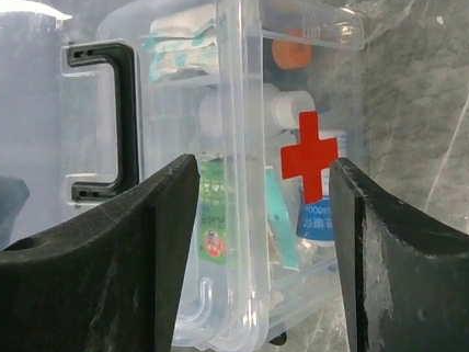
Query: Looking at the image, how far left or right of the fingertips is the box at (250, 127)?
Result: 12 millimetres left
Query: Looking at the image, how far left or right of the fingertips is the red cross at (309, 158)?
Result: 21 millimetres right
Query: What forward distance along the tool axis separates the fingertips from the red cross at (309, 158)?
Result: 67 millimetres
Query: Compute the distance along the gripper's forward axis from the finger tips to the box at (250, 127).
Result: 54 millimetres
